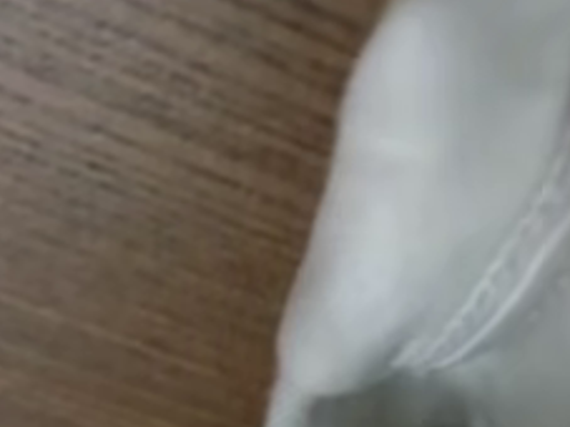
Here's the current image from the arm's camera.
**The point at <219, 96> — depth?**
Approximately 0.078 m.

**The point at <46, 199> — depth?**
Approximately 0.092 m.

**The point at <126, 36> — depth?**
Approximately 0.077 m.

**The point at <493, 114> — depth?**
Approximately 0.069 m.

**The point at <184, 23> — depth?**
Approximately 0.074 m.

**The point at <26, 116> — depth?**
Approximately 0.085 m.

